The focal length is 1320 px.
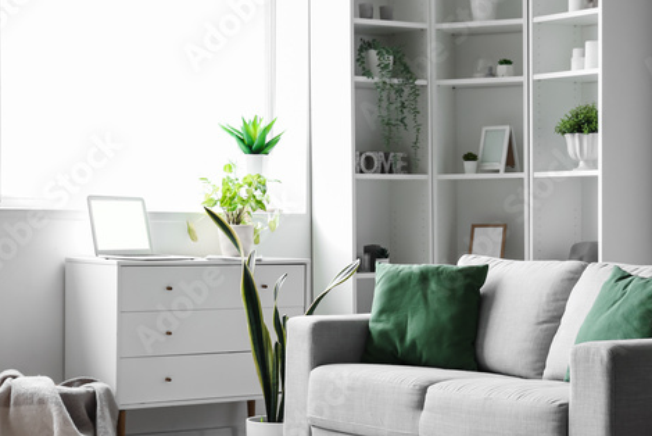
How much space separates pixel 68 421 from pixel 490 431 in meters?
1.70

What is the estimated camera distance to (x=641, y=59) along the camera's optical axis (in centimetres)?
559

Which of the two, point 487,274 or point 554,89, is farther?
point 554,89

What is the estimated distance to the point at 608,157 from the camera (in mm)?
5458

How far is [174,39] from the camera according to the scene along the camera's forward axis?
598cm

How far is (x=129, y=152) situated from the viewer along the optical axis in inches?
229

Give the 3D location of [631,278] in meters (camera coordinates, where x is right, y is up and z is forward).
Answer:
(0.91, -0.18, 3.93)

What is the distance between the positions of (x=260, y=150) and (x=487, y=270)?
5.08 ft

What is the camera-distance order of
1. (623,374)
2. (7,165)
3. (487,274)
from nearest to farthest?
(623,374) → (487,274) → (7,165)

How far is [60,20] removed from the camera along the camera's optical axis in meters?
5.66

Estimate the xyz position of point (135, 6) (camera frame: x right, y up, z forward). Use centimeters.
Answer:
(-84, 93, 588)

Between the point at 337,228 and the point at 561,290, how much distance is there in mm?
1724

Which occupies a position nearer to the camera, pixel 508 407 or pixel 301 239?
pixel 508 407

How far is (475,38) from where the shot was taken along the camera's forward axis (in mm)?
6250

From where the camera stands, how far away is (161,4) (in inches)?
234

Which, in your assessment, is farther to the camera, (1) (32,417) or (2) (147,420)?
(2) (147,420)

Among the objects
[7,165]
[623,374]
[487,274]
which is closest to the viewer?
[623,374]

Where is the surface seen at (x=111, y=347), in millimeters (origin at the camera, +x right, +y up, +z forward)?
(-826, -501, 5095)

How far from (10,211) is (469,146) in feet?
7.10

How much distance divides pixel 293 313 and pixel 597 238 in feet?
4.60

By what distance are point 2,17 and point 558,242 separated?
2.57 metres

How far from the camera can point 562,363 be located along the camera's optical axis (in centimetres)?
410

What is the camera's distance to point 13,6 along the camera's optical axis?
218 inches
